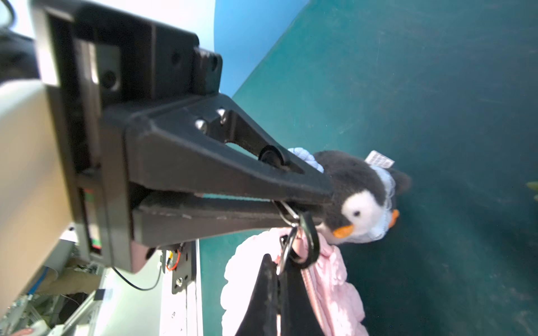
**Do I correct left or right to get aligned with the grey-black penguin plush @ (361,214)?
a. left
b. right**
b.

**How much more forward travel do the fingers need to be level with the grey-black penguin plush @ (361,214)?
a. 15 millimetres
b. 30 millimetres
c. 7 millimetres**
b.

